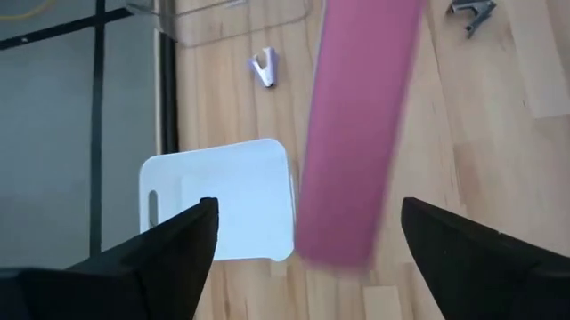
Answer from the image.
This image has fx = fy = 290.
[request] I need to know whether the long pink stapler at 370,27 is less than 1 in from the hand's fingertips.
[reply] No.
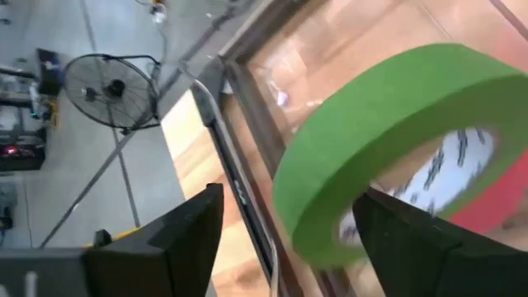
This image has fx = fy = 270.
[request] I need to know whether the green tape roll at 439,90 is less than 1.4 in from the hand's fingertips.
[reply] No.
